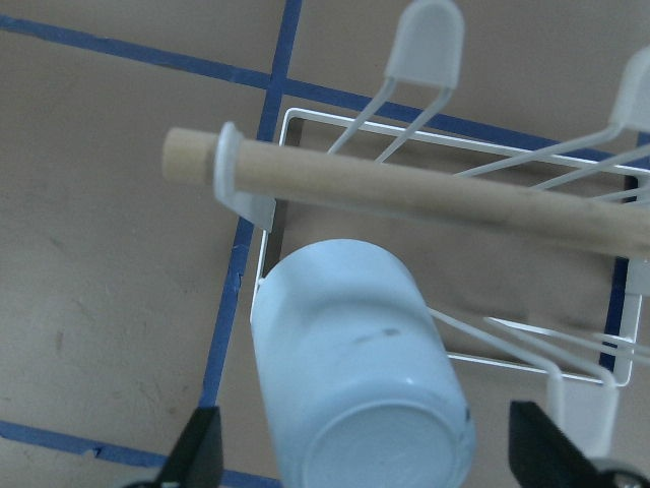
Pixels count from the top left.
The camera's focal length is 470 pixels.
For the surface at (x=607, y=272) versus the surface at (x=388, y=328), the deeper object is the surface at (x=607, y=272).
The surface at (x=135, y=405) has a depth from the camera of 28.2cm.
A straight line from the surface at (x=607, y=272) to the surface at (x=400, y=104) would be 16.5cm long.
